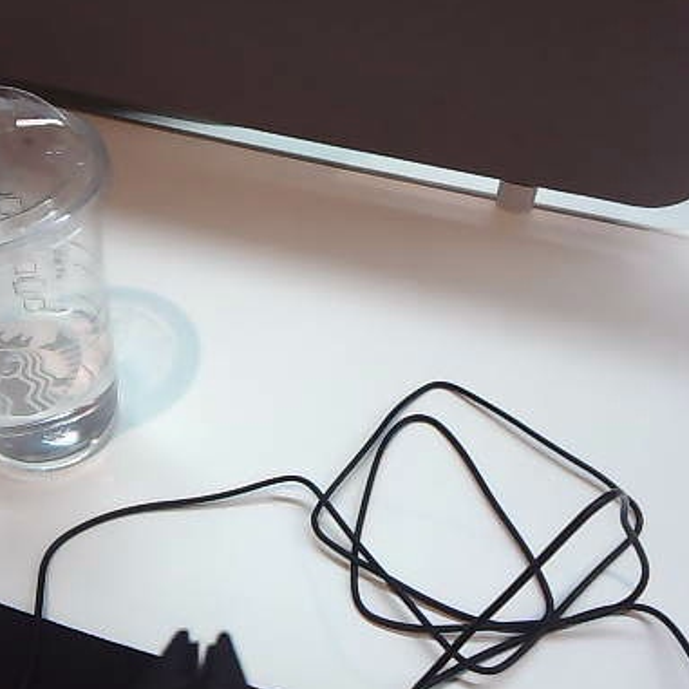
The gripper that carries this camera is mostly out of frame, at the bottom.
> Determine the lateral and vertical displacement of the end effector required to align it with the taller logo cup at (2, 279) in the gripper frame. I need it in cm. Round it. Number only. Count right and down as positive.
(-9, 5)
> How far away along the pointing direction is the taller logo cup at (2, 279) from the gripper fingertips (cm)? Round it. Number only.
19
